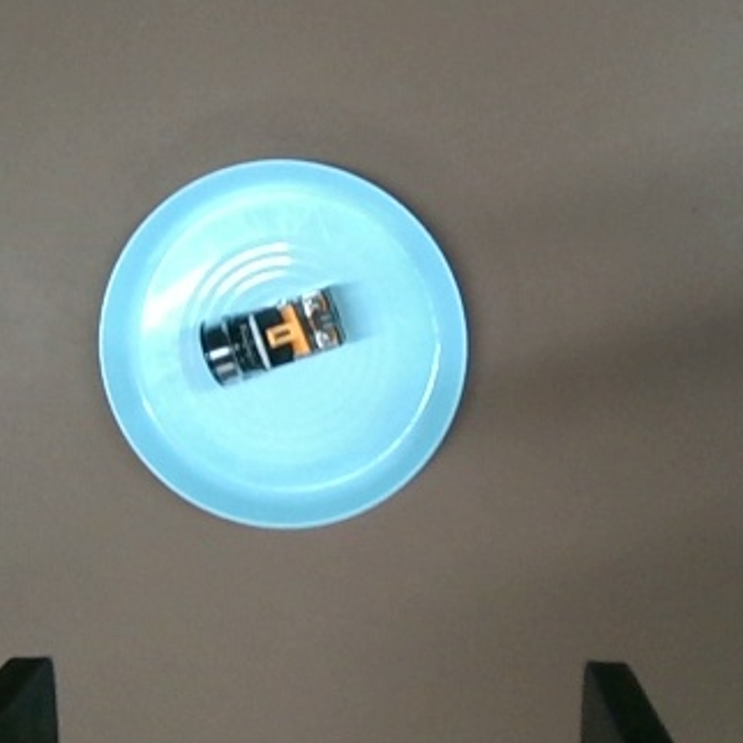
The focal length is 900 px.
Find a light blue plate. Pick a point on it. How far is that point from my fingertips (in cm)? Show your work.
Where the fingertips would meet: pixel (320, 710), depth ≈ 16.4 cm
Light blue plate: pixel (301, 444), depth ≈ 46.9 cm
Ahead = object depth − fingertip depth = 46.9 − 16.4 = 30.5 cm
Right of the fingertips ≈ -2.9 cm
Down from the fingertips ≈ -2.5 cm
Total distance = √(ahead² + right² + down²) = √(30.5² + (-2.9)² + (-2.5)²) = 30.7 cm
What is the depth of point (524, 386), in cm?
46.8
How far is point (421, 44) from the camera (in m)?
0.447
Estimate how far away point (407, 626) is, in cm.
48.6
